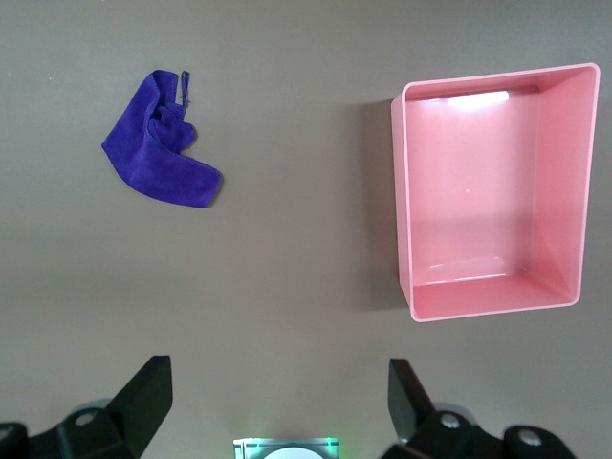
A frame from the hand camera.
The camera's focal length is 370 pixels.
| the surface at (419, 376) or the surface at (552, 116) in front | the surface at (552, 116) |
| range to the pink bin seen at (491, 189) | 57 cm |
| straight-line distance the pink bin seen at (491, 189) to the surface at (83, 75) | 63 cm |
| estimated 3D distance, the surface at (572, 236) to the surface at (470, 400) | 35 cm |
| measured depth of the surface at (572, 236) | 51 cm |
| Euclidean the surface at (564, 380)–the surface at (185, 298) | 69 cm |
| proximity winner the surface at (83, 75) vs the surface at (470, 400) | the surface at (83, 75) |
| depth reading for the surface at (185, 298) | 61 cm |
